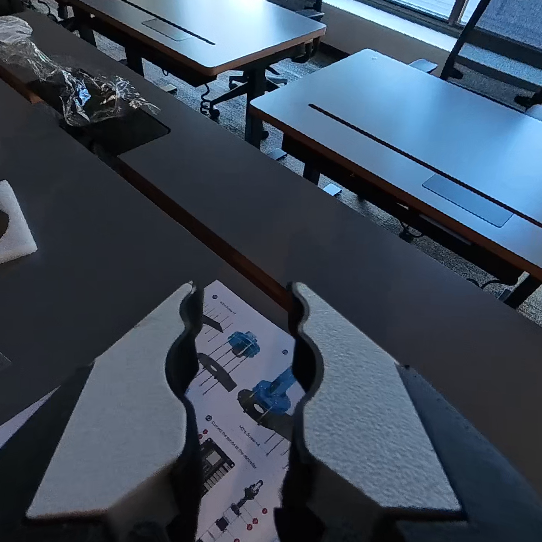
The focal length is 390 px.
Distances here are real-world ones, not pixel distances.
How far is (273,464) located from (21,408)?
0.683 ft

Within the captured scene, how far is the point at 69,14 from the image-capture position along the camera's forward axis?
3.061 metres

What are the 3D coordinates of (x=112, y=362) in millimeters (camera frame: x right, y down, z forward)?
(-39, 23, 91)

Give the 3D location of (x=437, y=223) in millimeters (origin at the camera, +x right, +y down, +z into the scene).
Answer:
(513, -134, 1272)

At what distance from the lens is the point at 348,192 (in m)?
2.320

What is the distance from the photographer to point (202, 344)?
35.0 cm

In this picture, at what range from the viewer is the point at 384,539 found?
0.194ft

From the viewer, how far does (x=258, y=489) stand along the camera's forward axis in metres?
0.262

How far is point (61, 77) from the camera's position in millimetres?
647

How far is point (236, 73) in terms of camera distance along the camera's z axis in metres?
2.990

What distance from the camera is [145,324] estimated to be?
0.106m

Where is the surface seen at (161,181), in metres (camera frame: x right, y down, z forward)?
(-0.142, -0.109, 0.505)

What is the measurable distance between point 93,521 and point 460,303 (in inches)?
16.75

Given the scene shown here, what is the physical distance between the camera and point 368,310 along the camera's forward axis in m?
0.398

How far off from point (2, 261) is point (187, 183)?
9.02 inches
